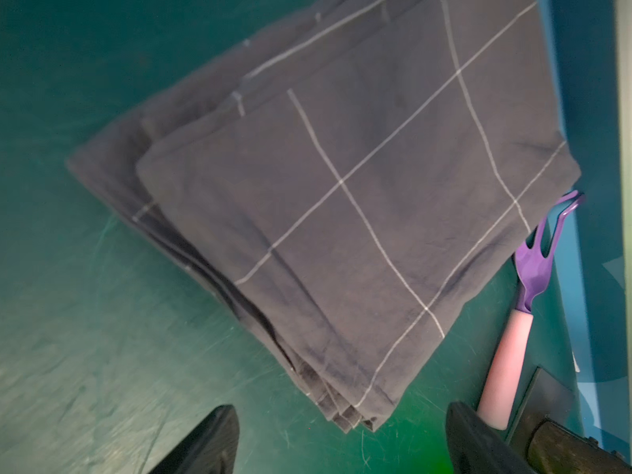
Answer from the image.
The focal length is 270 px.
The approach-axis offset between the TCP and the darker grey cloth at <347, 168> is 2.7 inches.
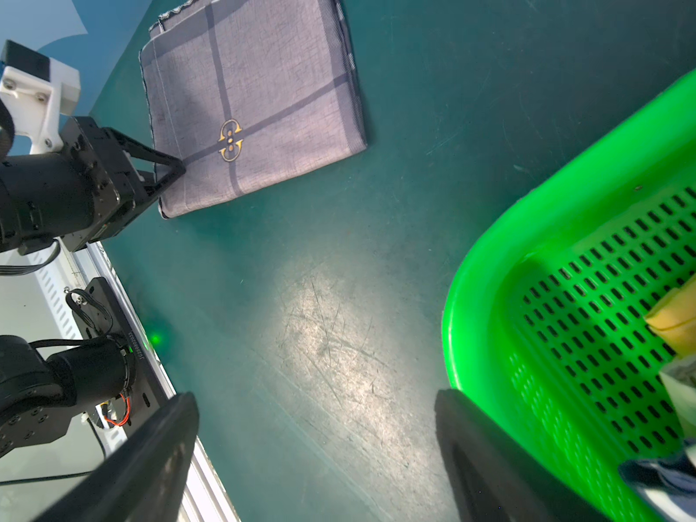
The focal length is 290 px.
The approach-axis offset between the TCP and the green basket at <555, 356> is 3.2 inches.
